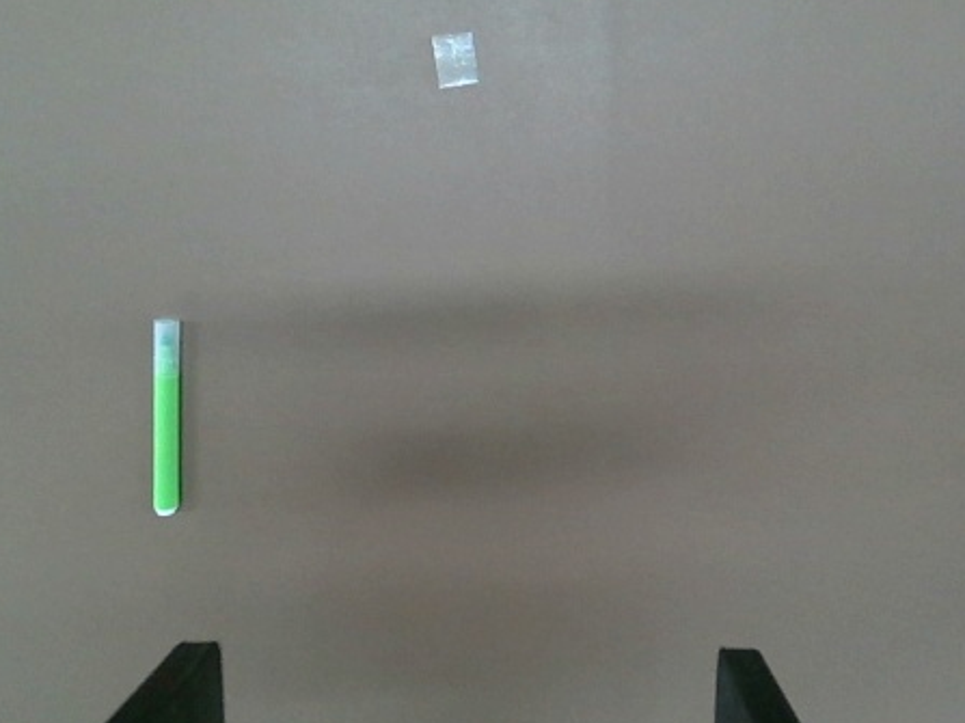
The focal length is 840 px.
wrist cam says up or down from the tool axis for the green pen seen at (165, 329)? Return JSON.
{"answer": "up"}

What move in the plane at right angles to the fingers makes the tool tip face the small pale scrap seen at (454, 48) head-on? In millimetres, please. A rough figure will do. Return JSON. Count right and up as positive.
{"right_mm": -32, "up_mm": 211}

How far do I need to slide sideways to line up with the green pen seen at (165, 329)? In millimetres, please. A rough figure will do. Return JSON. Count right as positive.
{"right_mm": -219}

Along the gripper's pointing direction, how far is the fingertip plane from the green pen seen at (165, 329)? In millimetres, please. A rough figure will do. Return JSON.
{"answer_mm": 370}

